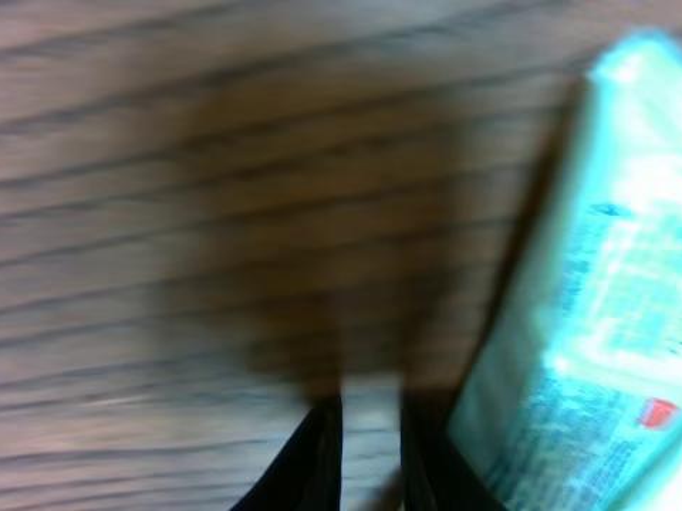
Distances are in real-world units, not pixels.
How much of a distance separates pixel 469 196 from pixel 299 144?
0.032 metres

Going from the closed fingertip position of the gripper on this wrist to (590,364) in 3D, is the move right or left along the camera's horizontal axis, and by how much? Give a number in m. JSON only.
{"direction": "right", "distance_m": 0.042}

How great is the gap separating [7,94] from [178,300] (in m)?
0.044

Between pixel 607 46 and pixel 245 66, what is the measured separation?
0.062 metres

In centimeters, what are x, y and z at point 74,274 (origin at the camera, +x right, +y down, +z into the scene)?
(-4.9, 0.4, 8.9)

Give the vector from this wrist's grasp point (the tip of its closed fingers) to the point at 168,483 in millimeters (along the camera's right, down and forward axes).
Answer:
(-45, 15, 9)

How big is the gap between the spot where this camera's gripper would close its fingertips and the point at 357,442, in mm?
8

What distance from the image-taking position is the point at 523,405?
0.091 meters

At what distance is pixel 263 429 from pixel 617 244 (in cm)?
7.9

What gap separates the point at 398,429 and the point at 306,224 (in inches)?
1.91

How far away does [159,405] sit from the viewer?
97 mm

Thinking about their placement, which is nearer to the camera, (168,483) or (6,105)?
(6,105)

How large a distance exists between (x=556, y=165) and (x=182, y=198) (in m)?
0.068

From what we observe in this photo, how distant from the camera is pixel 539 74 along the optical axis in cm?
7.6

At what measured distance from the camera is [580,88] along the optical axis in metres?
0.077

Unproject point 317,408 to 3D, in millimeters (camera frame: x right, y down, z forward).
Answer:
(-4, 29, 87)

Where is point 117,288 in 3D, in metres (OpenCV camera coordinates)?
(-0.042, 0.006, 0.090)

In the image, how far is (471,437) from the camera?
9.7 cm

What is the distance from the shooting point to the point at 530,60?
0.249ft

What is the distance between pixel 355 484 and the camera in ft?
0.337

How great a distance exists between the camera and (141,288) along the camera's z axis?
9.0 cm

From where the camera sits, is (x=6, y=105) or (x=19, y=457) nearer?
(x=6, y=105)

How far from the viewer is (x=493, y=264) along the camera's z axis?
3.42 inches

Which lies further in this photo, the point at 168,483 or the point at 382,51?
the point at 168,483
